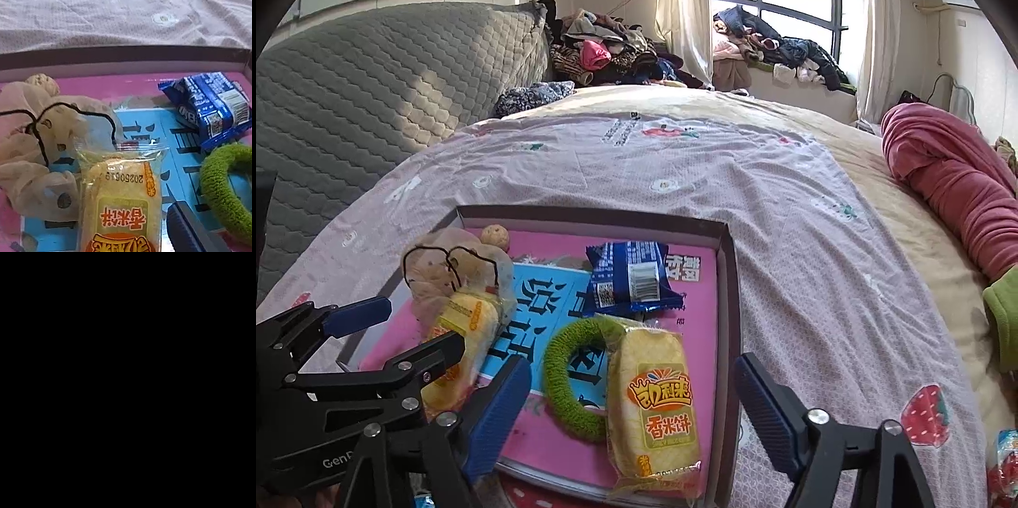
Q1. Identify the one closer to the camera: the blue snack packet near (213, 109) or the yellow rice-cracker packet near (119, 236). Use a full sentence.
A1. For the blue snack packet near (213, 109) versus the yellow rice-cracker packet near (119, 236), closer to the camera is the yellow rice-cracker packet.

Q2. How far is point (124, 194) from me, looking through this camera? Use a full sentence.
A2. The camera sees point (124, 194) at a depth of 5.5 in.

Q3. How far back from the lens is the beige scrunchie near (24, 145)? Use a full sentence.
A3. From the viewpoint of this photo, the beige scrunchie near (24, 145) is 6.2 in away.

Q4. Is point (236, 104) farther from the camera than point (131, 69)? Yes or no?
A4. No.

